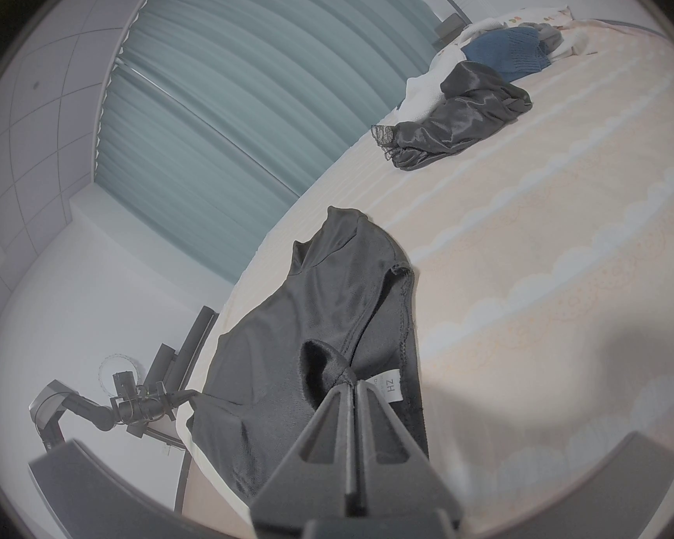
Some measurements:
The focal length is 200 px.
larger camera distance the point at (507, 376) or the point at (175, 282)	the point at (175, 282)
real distance the point at (280, 287) to the point at (175, 282)	2487 mm
the point at (280, 287) depth estimate	376 mm
Euclidean distance the point at (440, 195) to the point at (263, 459)	305 mm
depth offset the point at (440, 195) relative to the point at (263, 459)	53 mm
the point at (464, 213) camera depth	147 mm
depth to the point at (205, 250)	2217 mm
est. distance the point at (205, 250) to the point at (464, 213)	2682 mm
